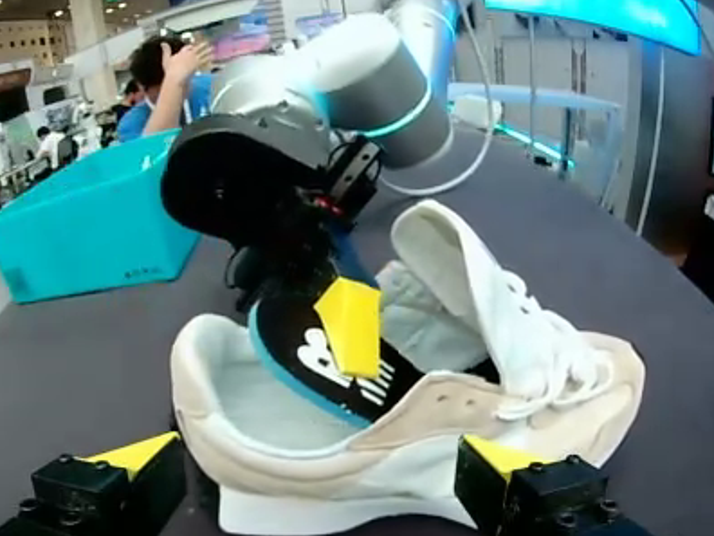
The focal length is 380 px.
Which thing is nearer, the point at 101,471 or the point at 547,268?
the point at 101,471

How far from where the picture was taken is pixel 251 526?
16.7cm

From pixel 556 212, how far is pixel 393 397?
48.4 cm

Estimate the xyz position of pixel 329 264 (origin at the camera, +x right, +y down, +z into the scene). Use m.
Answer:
(-0.013, -0.002, 0.174)

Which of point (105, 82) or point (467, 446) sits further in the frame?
point (105, 82)

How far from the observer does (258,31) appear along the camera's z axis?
5.504m

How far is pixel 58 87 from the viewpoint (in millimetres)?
5041

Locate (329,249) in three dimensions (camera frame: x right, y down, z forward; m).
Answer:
(-0.013, -0.009, 0.184)

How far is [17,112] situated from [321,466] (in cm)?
753.9

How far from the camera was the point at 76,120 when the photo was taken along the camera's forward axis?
205.11 inches

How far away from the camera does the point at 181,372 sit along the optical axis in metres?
0.143

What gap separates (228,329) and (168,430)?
135mm

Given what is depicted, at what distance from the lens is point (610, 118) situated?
2056 mm

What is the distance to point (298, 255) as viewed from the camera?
20.2 cm

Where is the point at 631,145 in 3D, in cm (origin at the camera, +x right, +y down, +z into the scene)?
(138.8, -63.5, 147.8)

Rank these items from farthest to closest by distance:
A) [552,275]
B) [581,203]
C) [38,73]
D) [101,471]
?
[38,73] > [581,203] > [552,275] > [101,471]

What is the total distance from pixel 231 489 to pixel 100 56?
801.0 centimetres

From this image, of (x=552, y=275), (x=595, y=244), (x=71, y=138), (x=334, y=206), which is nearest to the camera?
(x=334, y=206)

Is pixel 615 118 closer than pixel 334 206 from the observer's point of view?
No

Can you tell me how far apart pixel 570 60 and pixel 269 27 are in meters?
4.803

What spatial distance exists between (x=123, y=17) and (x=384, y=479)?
8020mm

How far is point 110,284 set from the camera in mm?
413

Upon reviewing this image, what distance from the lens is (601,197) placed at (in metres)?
2.335
